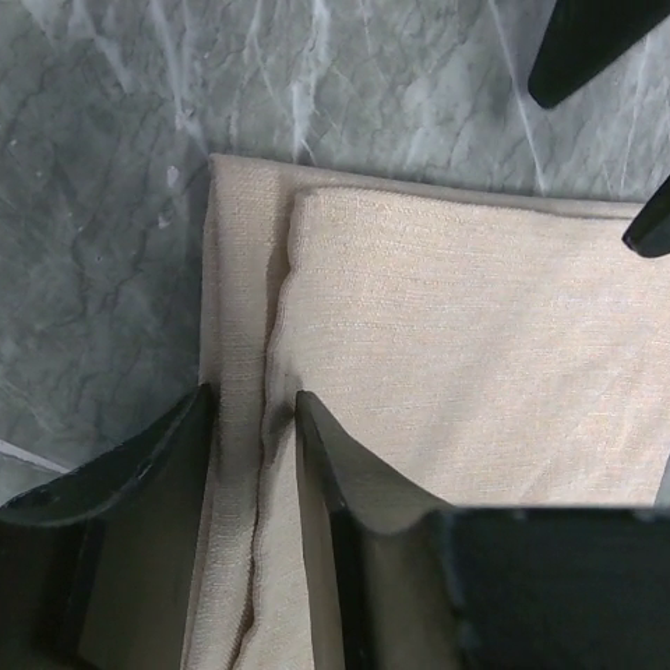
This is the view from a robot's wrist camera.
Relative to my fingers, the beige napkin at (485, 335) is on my right.
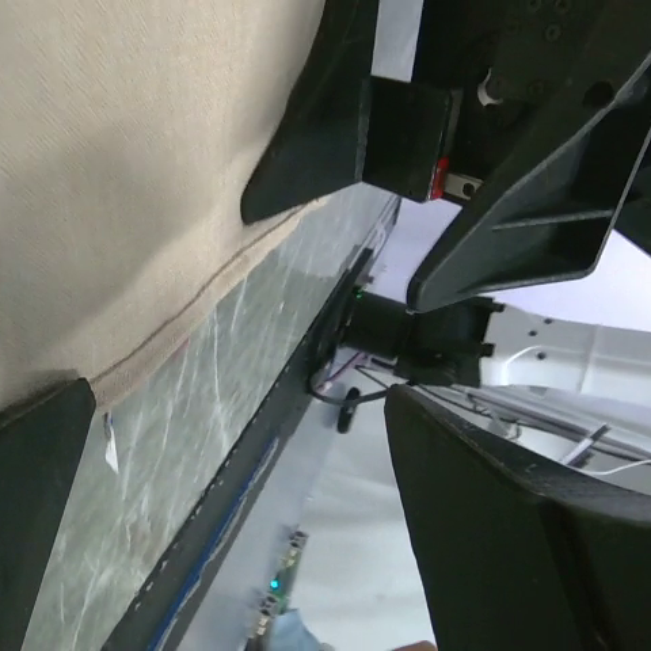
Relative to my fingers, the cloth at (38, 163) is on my left.
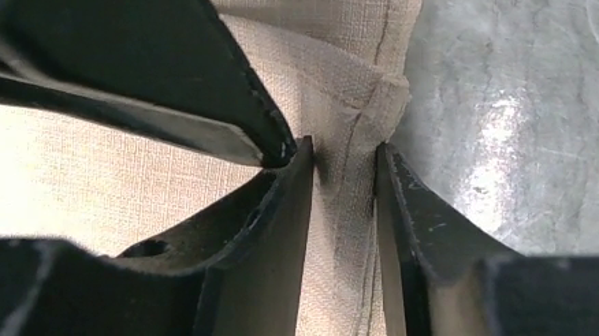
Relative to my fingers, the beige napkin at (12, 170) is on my left.
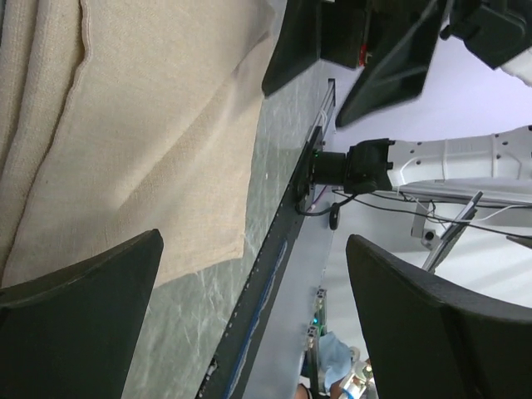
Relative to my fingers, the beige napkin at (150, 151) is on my left.
